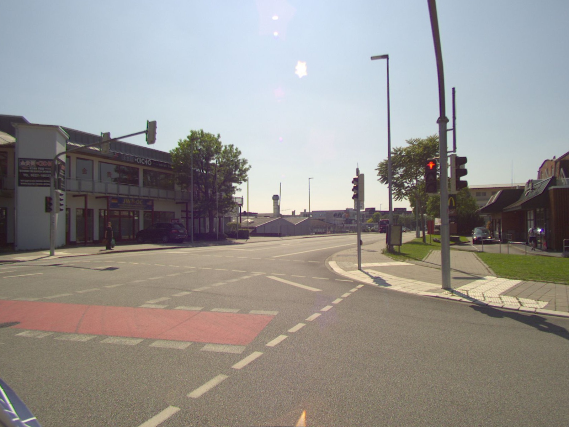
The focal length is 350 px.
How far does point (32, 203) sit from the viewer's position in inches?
876

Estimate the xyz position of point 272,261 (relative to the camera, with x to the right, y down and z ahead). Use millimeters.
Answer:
(-467, 1892, 14512)

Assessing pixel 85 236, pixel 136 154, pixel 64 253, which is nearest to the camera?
pixel 64 253

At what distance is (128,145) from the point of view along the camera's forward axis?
107ft

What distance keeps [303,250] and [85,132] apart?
68.1ft

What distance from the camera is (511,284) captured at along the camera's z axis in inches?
332

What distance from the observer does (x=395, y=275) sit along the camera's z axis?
10229mm

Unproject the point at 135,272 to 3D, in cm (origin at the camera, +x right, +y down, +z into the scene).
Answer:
(-455, 174, 1081)

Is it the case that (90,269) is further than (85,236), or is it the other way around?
(85,236)

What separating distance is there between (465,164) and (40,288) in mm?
10167

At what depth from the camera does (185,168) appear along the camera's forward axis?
34.2 metres

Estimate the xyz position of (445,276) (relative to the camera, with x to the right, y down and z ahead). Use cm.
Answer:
(439, 167, 972)

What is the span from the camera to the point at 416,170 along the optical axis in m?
30.8

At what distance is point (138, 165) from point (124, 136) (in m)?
18.6

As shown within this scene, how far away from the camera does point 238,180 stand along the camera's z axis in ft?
123

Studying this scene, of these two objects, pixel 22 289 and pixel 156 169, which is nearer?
pixel 22 289

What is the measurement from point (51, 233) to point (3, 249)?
2536 millimetres

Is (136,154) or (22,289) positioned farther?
(136,154)

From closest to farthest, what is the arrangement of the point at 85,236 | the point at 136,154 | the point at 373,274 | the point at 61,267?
1. the point at 373,274
2. the point at 61,267
3. the point at 85,236
4. the point at 136,154

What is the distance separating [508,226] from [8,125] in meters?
45.3

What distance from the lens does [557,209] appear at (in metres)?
24.9

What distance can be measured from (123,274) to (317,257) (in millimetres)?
8625

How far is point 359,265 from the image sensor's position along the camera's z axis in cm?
1272
